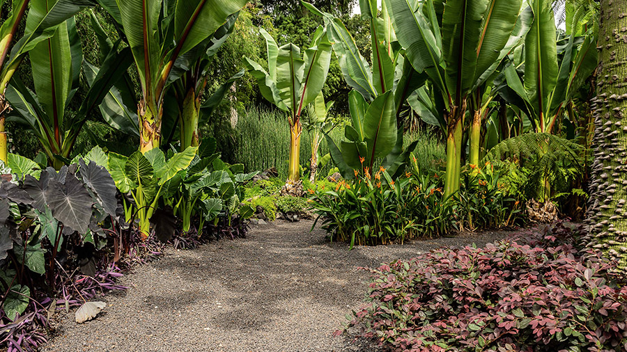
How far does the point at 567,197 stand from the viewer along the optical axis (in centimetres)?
489

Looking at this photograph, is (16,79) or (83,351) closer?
(83,351)

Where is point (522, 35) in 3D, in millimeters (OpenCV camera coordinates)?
(2642, -1772, 4961)

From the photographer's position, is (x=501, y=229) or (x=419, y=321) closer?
(x=419, y=321)

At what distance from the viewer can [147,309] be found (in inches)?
93.0

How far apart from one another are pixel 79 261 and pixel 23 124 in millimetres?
2505

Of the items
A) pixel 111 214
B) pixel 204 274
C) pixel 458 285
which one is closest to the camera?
pixel 458 285

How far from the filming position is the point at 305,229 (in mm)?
5379

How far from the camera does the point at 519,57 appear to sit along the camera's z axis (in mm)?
5617

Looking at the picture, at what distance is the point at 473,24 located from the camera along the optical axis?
3855 mm

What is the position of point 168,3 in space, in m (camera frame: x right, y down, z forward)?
(-1.45, -1.72, 3.93)

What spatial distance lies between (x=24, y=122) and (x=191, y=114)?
1.60 m

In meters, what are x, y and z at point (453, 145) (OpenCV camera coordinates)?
(1.61, -0.36, 4.52)

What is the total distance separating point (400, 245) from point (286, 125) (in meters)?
6.06

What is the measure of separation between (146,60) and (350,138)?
8.67 ft

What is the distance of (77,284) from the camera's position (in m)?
2.34

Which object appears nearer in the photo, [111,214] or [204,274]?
[111,214]

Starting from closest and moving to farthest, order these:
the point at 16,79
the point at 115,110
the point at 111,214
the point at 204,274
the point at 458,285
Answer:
the point at 458,285
the point at 111,214
the point at 204,274
the point at 16,79
the point at 115,110

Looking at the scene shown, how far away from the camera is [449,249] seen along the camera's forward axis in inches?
89.2

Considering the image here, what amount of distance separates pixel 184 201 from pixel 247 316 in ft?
5.59

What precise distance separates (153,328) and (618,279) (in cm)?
221

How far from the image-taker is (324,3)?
639 inches

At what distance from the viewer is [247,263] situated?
3.41 metres
